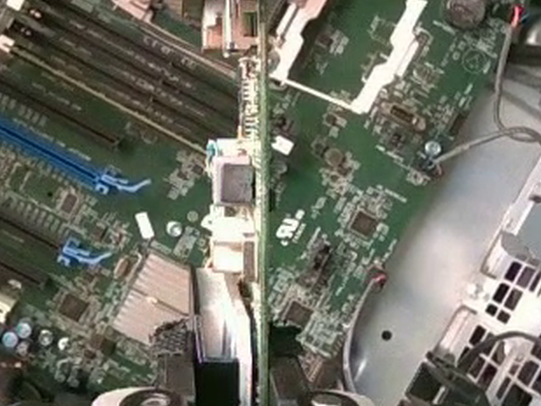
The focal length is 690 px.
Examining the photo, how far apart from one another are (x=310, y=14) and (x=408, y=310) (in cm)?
17.1

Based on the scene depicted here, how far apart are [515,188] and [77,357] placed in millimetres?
253

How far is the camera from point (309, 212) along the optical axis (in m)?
0.366

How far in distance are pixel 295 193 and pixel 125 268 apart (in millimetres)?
96

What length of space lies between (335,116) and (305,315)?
4.16 inches

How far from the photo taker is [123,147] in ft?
1.139

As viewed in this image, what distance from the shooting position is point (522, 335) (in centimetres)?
34.1

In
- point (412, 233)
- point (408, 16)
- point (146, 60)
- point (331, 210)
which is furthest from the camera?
point (412, 233)

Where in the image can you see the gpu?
(231, 195)

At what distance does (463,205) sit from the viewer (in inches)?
15.53

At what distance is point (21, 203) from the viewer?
13.51 inches

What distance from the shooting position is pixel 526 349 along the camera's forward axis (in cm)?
34.8

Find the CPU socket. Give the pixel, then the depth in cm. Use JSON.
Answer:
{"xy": [340, 39], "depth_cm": 35.8}

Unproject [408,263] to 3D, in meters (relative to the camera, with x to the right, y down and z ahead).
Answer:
(0.075, 0.033, 0.394)

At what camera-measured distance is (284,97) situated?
357 mm

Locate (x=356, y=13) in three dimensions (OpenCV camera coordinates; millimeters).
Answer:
(44, -98, 357)

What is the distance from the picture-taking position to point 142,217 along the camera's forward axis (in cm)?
35.3

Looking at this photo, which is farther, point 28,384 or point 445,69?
point 445,69

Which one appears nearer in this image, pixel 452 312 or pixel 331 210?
pixel 331 210
